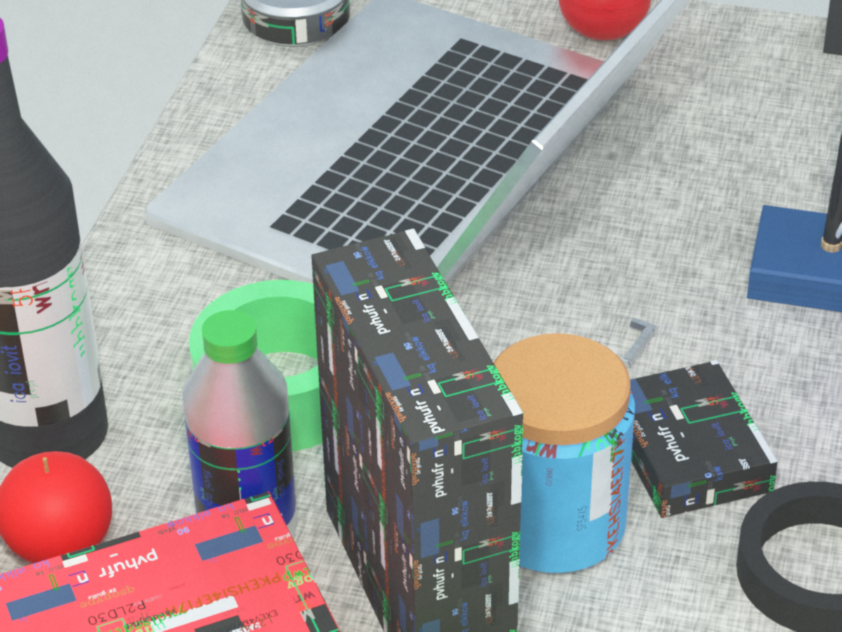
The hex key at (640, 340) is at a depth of 1.4 metres.
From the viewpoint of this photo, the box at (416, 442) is 1.0 metres away.
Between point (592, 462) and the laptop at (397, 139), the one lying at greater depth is the laptop at (397, 139).
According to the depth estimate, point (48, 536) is 1.2 metres from the camera.
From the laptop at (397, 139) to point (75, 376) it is 0.4 metres.
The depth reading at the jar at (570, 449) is 1.2 metres.
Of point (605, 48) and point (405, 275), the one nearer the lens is point (405, 275).
